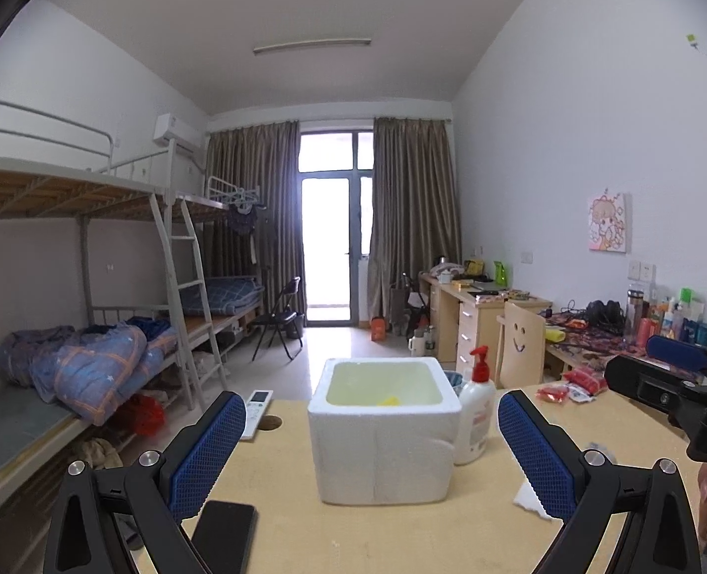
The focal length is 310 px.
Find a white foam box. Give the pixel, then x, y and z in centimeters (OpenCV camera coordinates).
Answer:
(380, 434), at (2.9, 16.4, 31.4)

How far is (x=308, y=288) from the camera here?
3971 millimetres

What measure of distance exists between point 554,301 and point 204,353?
257.3 centimetres

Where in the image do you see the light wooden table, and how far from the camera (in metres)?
[369, 553], 0.254 metres

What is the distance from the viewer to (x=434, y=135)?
3.522m

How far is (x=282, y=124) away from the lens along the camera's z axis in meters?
3.552

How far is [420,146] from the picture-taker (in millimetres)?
3539

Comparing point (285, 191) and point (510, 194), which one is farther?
point (285, 191)

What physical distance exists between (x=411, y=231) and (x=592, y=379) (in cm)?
320.9

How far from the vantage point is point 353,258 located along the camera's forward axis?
3.886 metres

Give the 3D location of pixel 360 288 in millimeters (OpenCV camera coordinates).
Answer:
(95, 16, 3923)

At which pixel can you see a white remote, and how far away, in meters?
(257,409), 0.571 meters

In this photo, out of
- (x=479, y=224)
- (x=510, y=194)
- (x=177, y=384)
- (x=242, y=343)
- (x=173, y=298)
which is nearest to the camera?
(x=173, y=298)

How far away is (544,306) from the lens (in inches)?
65.77

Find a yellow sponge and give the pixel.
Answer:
(389, 400)

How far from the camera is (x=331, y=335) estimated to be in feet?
11.716

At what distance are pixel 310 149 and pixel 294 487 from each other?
402.1 cm

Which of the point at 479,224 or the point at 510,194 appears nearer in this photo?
the point at 510,194

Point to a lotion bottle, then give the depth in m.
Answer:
(475, 415), 0.391 m

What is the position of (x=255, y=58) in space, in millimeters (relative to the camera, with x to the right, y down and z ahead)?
(-1068, -2415, 2448)

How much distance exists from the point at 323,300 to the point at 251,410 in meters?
3.439

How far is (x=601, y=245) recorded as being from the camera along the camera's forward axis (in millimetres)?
1191

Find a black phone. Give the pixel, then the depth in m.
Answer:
(225, 538), 0.251 m
